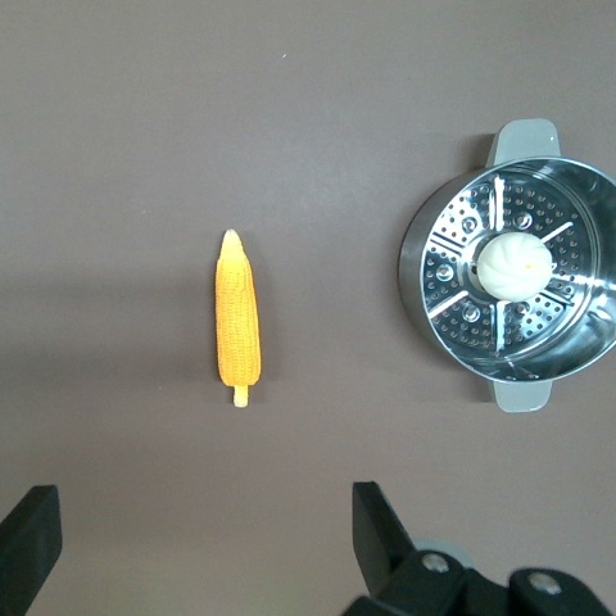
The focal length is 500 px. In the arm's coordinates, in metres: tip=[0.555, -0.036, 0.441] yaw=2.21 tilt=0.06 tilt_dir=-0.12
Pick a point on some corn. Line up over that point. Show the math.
Corn: pixel (235, 307)
Going straight down, the gripper lands at: (242, 306)
Error right in the image ≈ -0.008 m
Error up in the image ≈ 0.000 m
Image right, in the arm's axes = (cos(yaw), sin(yaw)) = (cos(2.21), sin(2.21)) = (-0.597, 0.803)
Image up, in the arm's axes = (-sin(yaw), cos(yaw)) = (-0.803, -0.597)
Move = error right × image right + error up × image up = -0.008 × (-0.597, 0.803) + 0.000 × (-0.803, -0.597) = (0.005, -0.006) m
Target = tip + move = (0.555, -0.036) + (0.005, -0.006) = (0.560, -0.042) m
Length of the move = √(0.005² + (-0.006)²) = 0.008 m
Lined up before moving (within 0.02 m)? 0.008 < 0.02, so yes
